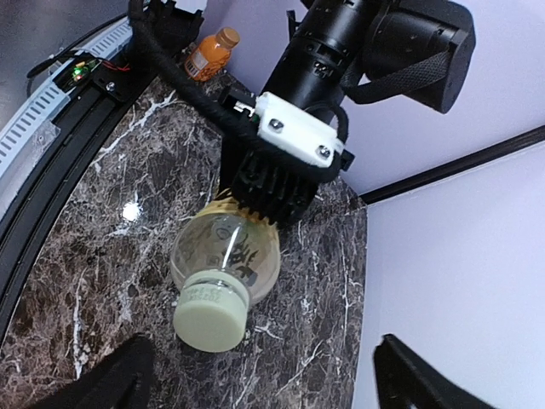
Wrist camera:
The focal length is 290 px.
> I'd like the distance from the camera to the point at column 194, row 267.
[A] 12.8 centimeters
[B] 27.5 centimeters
[A] 12.8 centimeters
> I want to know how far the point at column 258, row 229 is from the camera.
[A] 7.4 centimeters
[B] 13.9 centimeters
[B] 13.9 centimeters
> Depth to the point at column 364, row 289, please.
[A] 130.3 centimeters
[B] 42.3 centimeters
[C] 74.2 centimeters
[C] 74.2 centimeters
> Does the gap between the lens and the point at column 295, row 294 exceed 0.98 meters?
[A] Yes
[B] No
[B] No
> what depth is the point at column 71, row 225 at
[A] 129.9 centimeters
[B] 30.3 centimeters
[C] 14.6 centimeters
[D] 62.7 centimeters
[B] 30.3 centimeters
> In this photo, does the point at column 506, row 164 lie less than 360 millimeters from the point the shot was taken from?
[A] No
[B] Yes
[A] No
